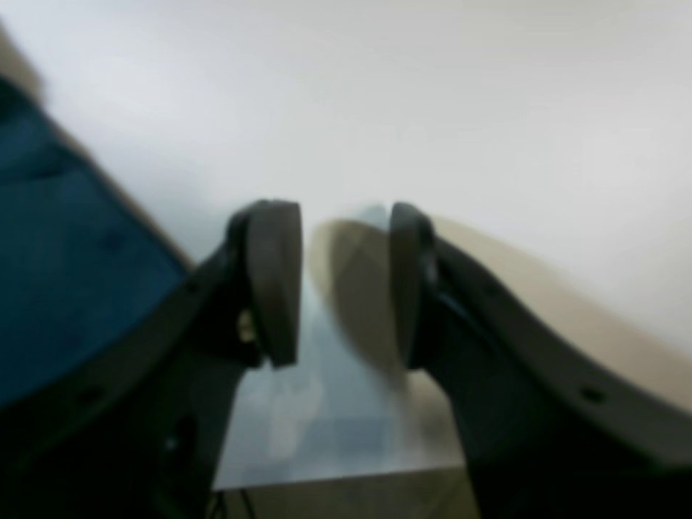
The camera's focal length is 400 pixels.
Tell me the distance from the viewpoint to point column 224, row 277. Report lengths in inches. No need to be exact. Somewhere near 3 inches.
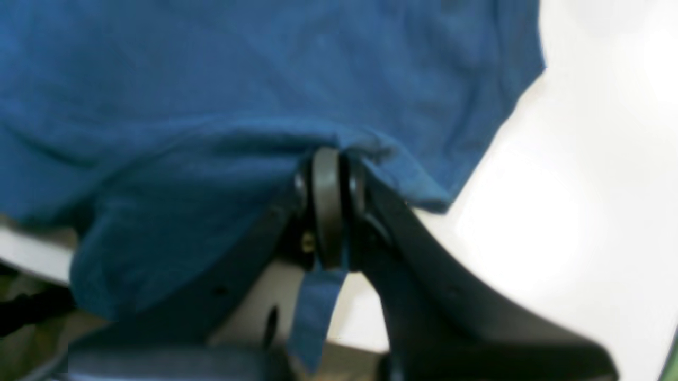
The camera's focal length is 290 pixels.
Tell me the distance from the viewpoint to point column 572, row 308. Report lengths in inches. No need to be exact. Somewhere near 7 inches.
